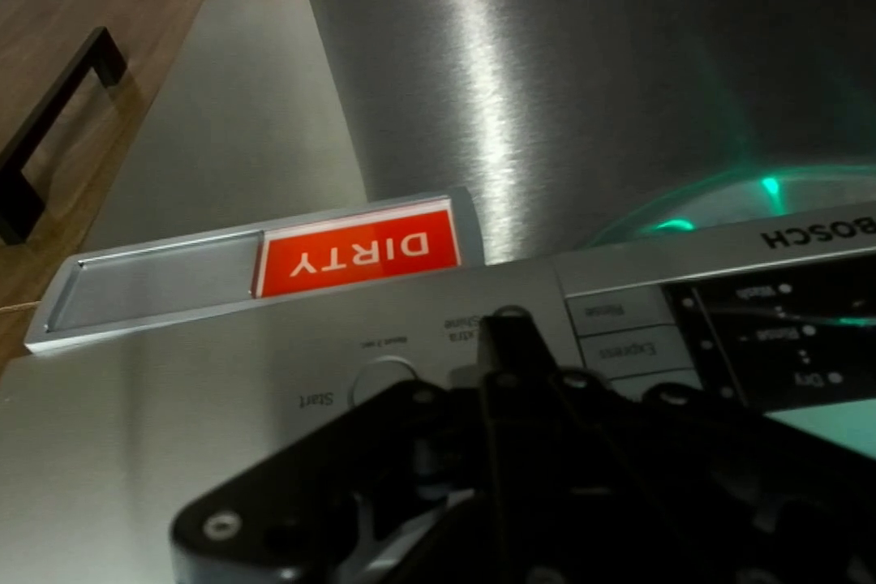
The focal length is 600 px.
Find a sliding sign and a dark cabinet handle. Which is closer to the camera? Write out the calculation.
Sliding sign: pixel (394, 242), depth ~ 23.3 cm
Dark cabinet handle: pixel (5, 197), depth ~ 31.6 cm
Depths: 23.3 < 31.6
Closer to the camera: sliding sign
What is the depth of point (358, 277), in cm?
22.1
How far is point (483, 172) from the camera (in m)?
0.268
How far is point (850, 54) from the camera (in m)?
0.287
